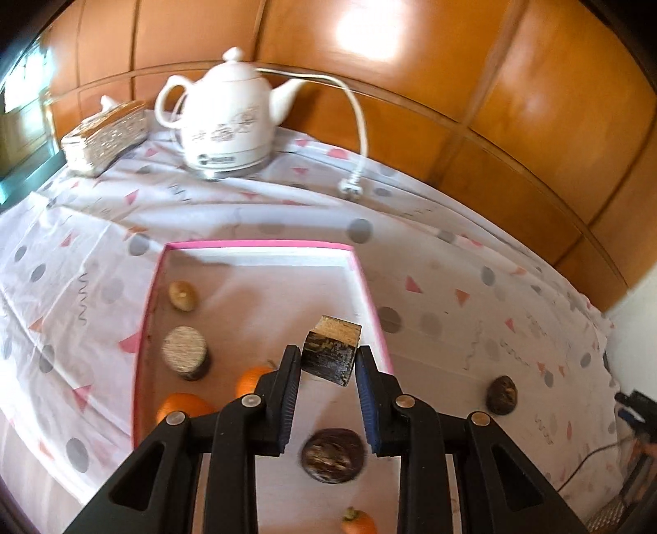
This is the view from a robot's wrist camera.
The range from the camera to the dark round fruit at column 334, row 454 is 0.139 metres.
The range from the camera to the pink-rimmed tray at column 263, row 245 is 0.232 metres.
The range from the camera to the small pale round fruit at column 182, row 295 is 0.184 metres.
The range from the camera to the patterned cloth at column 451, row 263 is 0.329 metres.
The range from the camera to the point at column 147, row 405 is 0.135 metres.
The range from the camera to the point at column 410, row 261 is 0.310 metres.
